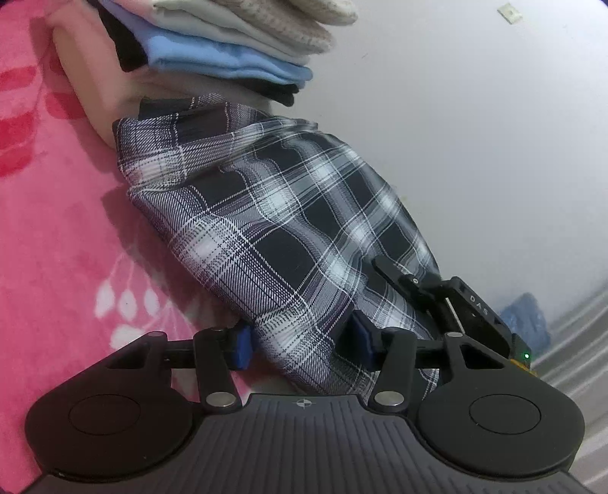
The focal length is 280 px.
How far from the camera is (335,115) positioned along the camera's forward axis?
3.353 feet

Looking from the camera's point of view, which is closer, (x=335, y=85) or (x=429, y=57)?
(x=429, y=57)

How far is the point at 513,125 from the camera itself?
761mm

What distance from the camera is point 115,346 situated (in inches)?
4.51

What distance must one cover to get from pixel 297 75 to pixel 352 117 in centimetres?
82.6

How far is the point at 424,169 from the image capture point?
3.173 feet

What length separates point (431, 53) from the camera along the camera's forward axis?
781mm

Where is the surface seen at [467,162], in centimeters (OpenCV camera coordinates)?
(60.4, -33.0, 89.0)

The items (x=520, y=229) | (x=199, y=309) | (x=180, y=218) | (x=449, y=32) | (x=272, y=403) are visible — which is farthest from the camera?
(x=520, y=229)

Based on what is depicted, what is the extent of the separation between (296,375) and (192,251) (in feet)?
0.249

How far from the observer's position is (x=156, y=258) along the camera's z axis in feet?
0.528

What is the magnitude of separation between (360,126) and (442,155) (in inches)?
12.96

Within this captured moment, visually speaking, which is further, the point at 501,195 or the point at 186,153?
the point at 501,195

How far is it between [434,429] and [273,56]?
27.9cm

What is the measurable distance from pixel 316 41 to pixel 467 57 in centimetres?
91.9

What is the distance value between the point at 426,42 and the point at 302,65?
2.899 feet

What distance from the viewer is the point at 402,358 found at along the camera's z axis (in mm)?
82

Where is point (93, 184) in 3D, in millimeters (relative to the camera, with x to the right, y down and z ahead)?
(-144, -46, 150)

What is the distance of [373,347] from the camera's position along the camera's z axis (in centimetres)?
10.2

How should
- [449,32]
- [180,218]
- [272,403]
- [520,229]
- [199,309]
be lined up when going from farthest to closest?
[520,229], [449,32], [199,309], [180,218], [272,403]

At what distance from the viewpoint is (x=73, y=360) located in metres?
0.094

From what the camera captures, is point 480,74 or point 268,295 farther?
point 480,74

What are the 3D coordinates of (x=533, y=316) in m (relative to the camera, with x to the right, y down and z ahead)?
(0.845, 0.240, 0.776)
